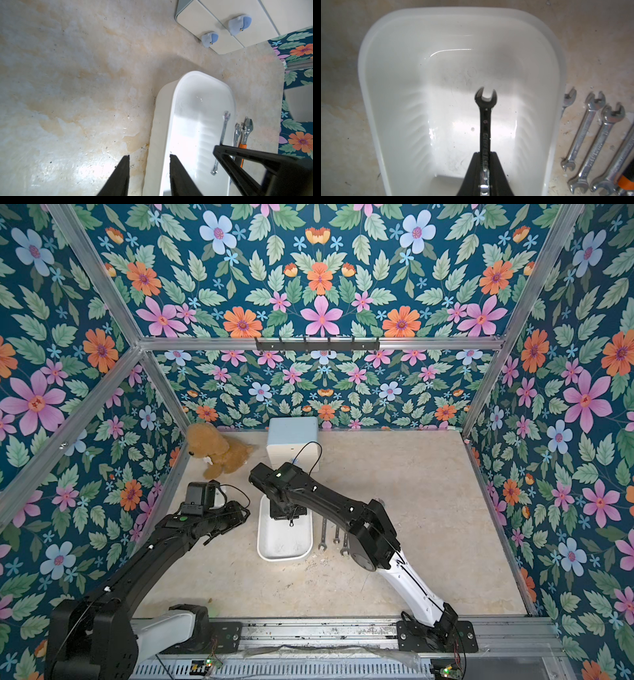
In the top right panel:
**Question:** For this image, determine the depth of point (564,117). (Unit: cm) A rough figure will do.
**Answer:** Maybe 16cm.

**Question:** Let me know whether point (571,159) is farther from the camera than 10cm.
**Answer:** yes

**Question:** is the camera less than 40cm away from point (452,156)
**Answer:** yes

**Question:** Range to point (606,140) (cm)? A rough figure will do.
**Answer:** Approximately 17cm.

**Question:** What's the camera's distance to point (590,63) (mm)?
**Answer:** Its depth is about 143mm.

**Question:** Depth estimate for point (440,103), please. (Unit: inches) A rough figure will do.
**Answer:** I'd estimate 6in.

